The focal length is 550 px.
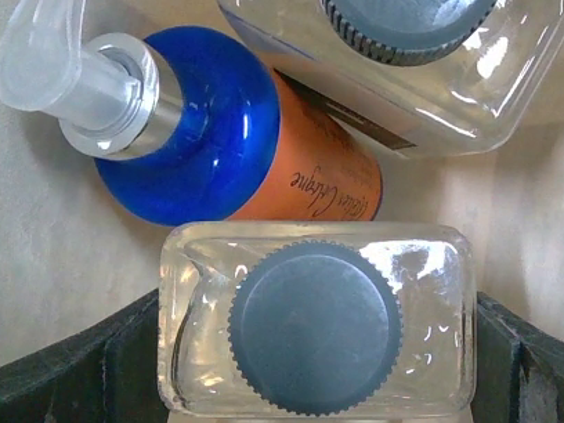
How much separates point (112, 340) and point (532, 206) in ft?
0.469

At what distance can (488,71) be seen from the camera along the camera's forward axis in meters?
0.109

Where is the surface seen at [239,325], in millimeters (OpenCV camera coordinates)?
(-7, 19, 93)

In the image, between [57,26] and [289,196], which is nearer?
[57,26]

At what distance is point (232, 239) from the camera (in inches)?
4.38

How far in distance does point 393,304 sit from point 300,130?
6.8 centimetres

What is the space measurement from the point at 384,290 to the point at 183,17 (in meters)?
0.109

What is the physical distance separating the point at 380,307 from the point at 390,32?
1.96 inches

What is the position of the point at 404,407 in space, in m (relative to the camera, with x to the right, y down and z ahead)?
(0.025, 0.040, 0.106)

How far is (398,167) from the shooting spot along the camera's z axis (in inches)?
10.02

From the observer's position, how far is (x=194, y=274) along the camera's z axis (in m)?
0.112

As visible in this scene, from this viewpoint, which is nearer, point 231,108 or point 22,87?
point 22,87

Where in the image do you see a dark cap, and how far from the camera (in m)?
(315,321), 0.092 m

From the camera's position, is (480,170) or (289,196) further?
(480,170)

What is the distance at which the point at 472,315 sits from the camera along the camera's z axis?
0.107 meters

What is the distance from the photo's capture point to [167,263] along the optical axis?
0.113 metres

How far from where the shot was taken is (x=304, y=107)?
154 millimetres

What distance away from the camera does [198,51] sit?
0.457 ft
